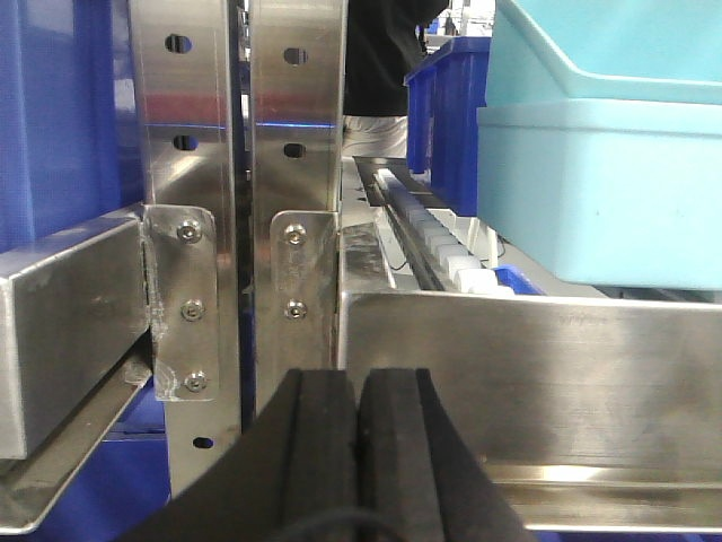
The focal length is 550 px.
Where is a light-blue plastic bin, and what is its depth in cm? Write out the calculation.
Location: (602, 186)
Edge pixels: (600, 99), (600, 283)
Size in the image = 283 - 99 = 184 px
True size ≈ 10.6 cm
Depth = focal length * true size / size in the image = 550 * 10.6 / 184 = 31.7 cm
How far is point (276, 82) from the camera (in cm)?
29.3
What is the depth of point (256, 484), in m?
0.075
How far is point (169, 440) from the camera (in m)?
0.363
